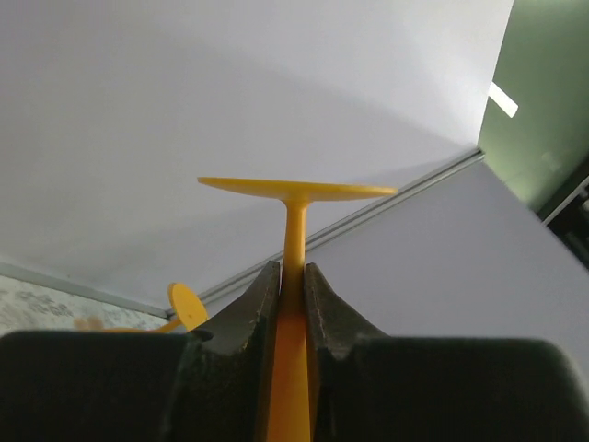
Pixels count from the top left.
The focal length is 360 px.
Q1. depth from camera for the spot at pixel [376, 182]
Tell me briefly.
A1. Estimated at 0.883 meters.

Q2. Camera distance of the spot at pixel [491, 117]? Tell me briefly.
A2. 1.909 meters, roughly.

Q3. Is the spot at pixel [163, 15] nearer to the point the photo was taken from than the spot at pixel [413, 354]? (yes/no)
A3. No.

